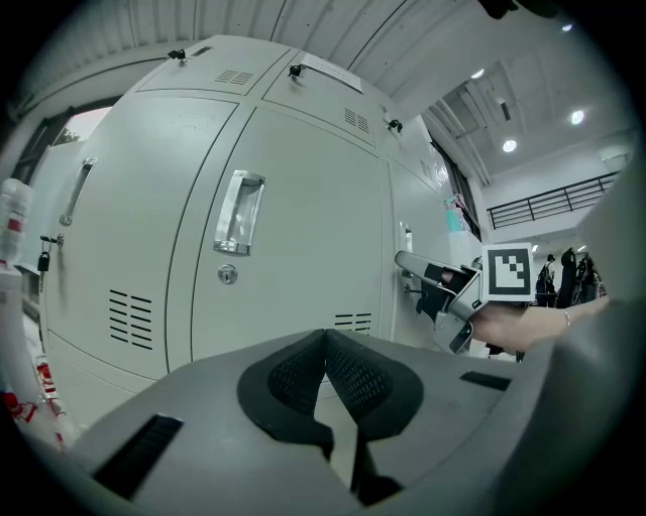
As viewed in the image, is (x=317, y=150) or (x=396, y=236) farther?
(x=396, y=236)

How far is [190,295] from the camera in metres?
0.14

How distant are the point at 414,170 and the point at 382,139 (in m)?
0.14

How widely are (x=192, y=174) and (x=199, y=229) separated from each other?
0.261 ft

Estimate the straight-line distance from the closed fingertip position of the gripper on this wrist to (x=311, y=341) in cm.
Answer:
2.5

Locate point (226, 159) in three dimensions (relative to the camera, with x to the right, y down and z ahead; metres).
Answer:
(-0.135, -0.135, 0.170)

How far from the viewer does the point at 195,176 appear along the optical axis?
151mm

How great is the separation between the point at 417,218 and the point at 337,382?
1.241ft

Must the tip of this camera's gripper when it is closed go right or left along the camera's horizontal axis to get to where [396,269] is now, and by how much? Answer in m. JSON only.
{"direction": "right", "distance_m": 0.130}

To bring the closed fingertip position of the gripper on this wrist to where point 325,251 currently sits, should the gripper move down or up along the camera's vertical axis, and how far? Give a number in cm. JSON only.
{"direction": "up", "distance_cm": 6.0}

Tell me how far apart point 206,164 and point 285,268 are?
0.18 metres

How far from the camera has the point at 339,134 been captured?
264mm

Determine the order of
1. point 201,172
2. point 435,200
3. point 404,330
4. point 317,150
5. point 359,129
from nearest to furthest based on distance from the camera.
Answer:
point 201,172 < point 317,150 < point 404,330 < point 359,129 < point 435,200

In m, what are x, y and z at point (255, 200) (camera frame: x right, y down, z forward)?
(-0.088, -0.074, 0.183)

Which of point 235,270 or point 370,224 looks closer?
point 235,270

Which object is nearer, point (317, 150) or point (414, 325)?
point (317, 150)

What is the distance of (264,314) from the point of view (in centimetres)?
17.1

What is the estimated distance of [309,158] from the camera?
0.23 metres

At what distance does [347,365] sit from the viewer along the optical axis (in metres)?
0.08

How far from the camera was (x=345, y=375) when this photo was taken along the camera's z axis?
0.256 ft

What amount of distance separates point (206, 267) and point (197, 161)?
0.484 ft

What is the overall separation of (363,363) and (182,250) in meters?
0.21

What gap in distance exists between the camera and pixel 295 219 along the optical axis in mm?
203

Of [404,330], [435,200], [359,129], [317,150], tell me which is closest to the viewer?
[317,150]

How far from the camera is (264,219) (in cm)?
18.6

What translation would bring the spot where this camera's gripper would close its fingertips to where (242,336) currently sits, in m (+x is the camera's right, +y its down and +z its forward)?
(-0.104, 0.042, 0.047)

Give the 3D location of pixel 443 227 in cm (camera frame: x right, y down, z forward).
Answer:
(38.2, -9.3, 40.8)
